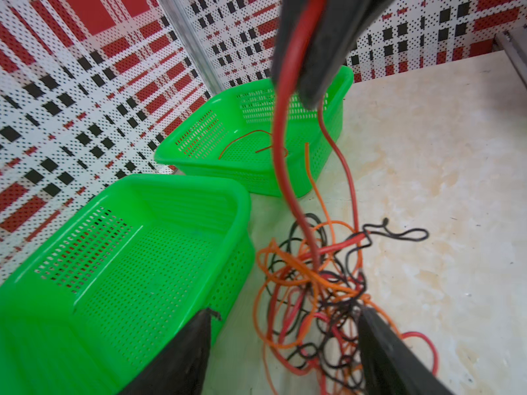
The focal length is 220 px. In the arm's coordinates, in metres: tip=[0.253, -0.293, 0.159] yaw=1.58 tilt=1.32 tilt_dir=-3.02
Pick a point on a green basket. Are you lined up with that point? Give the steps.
Green basket: at (151, 255)
Spot straight below the gripper: (354, 386)
Error right in the picture ≈ -0.312 m
Error up in the picture ≈ 0.187 m
Picture right, in the arm's axes = (cos(yaw), sin(yaw)) = (cos(1.58), sin(1.58)) = (-0.009, 1.000)
Picture up, in the arm's axes = (-sin(yaw), cos(yaw)) = (-1.000, -0.009)
Move = error right * picture right + error up * picture up = -0.312 * (-0.009, 1.000) + 0.187 * (-1.000, -0.009) = (-0.184, -0.314) m
Target = tip + move = (0.253, -0.293) + (-0.184, -0.314) = (0.069, -0.607) m
Length of the move = sqrt((-0.184)^2 + (-0.314)^2) = 0.364 m
Lined up (within 0.02 m)? 0.364 >= 0.02, so no
